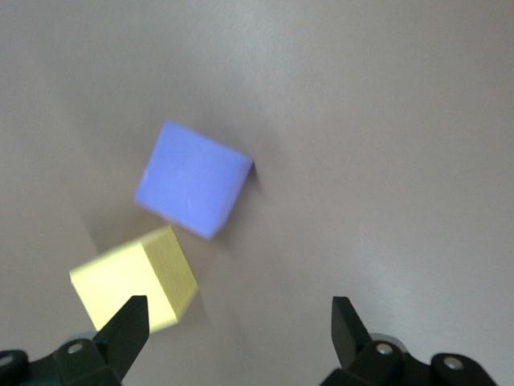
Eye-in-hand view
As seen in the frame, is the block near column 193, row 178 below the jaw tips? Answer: no
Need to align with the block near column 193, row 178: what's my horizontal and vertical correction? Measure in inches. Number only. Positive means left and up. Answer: (1.4, 2.7)
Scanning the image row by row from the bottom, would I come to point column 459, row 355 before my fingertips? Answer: yes
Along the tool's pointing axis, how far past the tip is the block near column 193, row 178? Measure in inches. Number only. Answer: 2.1
